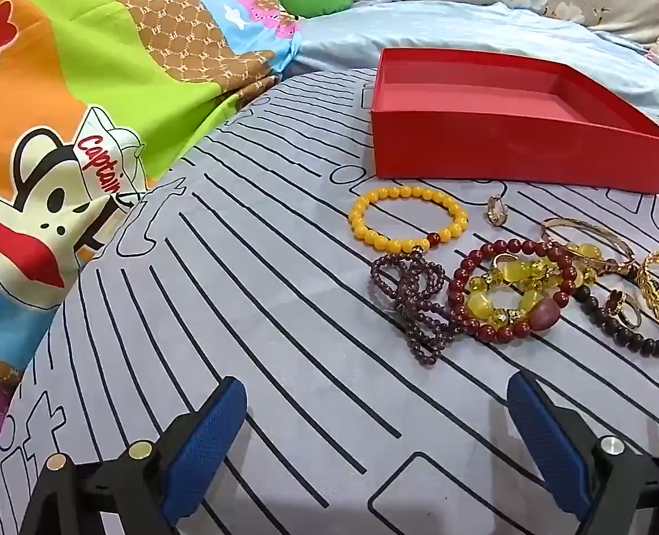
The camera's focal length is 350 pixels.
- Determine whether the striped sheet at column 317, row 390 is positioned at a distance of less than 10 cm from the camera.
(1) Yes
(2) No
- 2
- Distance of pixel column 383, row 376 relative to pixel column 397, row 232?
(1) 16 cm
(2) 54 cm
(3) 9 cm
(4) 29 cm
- 3
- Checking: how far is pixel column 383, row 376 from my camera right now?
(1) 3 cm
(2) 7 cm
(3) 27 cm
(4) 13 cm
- 4
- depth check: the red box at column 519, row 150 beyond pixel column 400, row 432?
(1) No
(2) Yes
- 2
